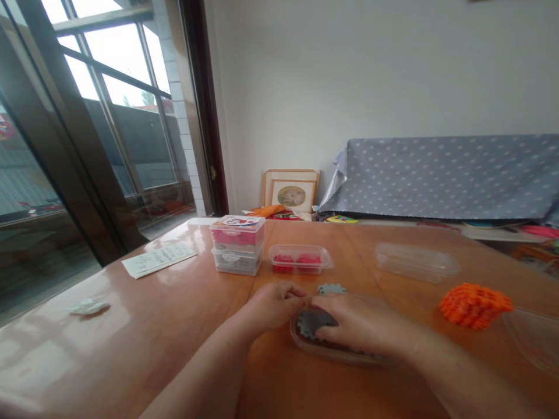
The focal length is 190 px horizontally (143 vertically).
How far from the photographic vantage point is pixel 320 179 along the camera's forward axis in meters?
1.638

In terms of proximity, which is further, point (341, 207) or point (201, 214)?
point (201, 214)

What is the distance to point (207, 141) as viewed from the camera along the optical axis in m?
1.336

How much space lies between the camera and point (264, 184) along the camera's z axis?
1.744 m

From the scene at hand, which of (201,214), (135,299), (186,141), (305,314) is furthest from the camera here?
(201,214)

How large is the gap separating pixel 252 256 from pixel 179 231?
0.487m

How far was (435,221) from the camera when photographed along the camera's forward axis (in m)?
1.685

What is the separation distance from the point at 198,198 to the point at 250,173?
57.5cm

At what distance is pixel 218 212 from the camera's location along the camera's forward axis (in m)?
1.614

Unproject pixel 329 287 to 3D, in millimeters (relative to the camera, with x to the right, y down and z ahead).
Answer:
(111, 233, 421)

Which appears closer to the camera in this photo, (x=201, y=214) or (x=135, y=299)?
(x=135, y=299)

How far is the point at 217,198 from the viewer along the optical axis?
1558 mm

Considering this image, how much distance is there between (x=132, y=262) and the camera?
51.5cm

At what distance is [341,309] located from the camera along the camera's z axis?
262 millimetres

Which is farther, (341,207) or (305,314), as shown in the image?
(341,207)

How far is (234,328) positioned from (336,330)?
0.145 m

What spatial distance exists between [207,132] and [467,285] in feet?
5.145

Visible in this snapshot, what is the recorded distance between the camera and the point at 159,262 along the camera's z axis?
52.5 centimetres

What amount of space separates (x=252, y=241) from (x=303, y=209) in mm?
1191

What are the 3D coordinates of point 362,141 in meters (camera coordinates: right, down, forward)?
(0.529, -0.584, 1.279)

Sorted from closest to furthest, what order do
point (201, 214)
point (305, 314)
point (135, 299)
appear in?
point (305, 314) < point (135, 299) < point (201, 214)

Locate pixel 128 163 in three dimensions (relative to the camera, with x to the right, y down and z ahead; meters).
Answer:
(-1.934, -0.785, 2.250)

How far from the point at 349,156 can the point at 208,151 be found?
1008mm
